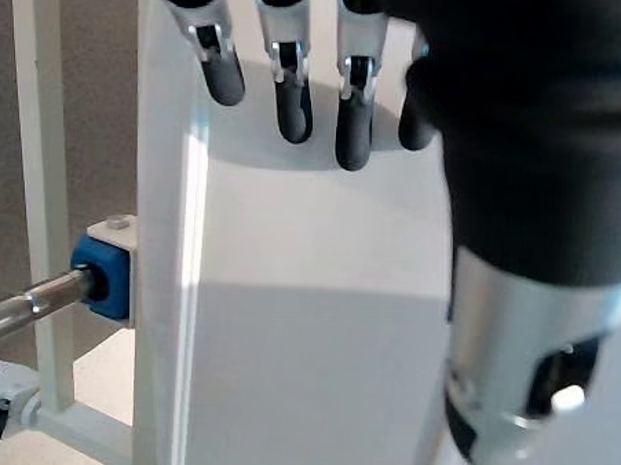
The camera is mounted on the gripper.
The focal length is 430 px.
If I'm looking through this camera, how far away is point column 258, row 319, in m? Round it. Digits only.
0.20
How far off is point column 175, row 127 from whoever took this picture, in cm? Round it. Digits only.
20
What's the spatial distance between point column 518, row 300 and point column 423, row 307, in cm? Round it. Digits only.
11
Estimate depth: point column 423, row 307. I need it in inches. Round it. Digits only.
7
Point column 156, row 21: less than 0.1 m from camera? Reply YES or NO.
NO.
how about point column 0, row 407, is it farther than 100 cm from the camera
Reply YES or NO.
NO.
